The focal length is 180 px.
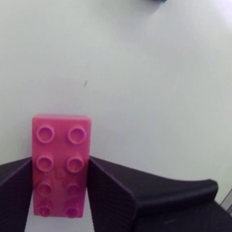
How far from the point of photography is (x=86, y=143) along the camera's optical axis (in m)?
0.10

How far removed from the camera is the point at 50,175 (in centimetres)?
9.1

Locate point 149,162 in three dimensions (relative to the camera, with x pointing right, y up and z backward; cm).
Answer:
(2.8, -3.6, -14.0)

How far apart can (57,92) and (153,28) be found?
0.09 metres

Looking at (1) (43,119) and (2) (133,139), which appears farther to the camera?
(2) (133,139)

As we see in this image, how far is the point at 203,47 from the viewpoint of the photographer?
147 millimetres

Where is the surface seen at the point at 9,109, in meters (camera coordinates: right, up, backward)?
(-0.074, 0.004, -0.110)

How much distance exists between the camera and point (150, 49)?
133 millimetres

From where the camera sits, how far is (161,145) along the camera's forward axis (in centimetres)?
14.2

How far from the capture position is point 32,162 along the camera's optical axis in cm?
8.7

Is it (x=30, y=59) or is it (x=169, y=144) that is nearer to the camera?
(x=30, y=59)

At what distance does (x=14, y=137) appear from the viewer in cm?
11.3

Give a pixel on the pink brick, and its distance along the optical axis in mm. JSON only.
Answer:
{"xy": [61, 142], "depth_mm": 92}

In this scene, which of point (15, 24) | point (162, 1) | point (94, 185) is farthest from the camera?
point (162, 1)

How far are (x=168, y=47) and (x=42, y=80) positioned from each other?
0.335 ft

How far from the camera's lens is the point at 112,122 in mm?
130

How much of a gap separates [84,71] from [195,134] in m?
0.11

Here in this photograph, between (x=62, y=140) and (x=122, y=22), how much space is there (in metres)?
0.10
